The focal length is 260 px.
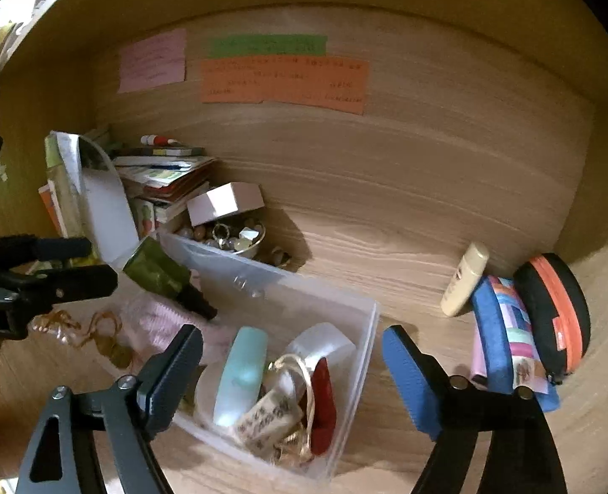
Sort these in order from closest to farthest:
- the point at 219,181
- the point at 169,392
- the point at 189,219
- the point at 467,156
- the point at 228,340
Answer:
the point at 169,392, the point at 228,340, the point at 467,156, the point at 189,219, the point at 219,181

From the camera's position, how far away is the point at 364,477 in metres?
0.146

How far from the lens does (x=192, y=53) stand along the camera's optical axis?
25.7cm

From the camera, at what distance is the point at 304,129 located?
288 mm

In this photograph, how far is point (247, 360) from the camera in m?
0.151

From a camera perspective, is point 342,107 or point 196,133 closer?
point 342,107

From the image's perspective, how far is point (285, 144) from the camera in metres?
0.304

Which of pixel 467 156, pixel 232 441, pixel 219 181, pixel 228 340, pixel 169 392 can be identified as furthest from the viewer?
pixel 219 181

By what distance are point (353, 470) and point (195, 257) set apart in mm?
270

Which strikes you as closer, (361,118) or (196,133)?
(361,118)

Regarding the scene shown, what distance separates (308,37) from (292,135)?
0.412 feet

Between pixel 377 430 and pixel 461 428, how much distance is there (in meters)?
0.179

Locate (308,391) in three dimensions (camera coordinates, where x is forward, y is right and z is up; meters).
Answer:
(0.131, 0.003, -0.081)

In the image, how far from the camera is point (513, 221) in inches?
10.21

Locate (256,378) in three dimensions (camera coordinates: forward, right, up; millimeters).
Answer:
(144, -28, -80)

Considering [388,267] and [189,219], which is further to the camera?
[388,267]

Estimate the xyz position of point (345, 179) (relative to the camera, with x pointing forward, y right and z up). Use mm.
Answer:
(308, 50, 83)

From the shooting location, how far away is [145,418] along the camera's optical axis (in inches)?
2.03

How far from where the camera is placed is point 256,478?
14.0cm

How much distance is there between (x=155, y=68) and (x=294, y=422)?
0.450 meters

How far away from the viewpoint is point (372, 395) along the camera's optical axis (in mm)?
215

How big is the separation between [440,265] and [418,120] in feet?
0.635

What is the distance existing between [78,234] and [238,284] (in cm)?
27.0
